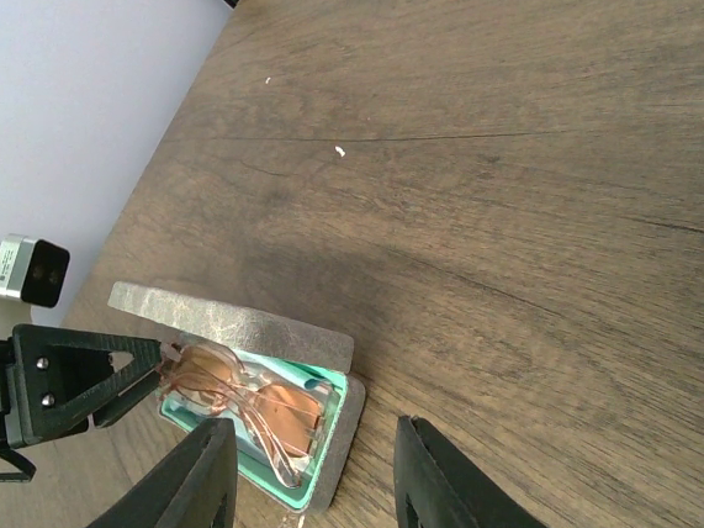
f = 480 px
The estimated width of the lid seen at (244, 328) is 1.6cm.
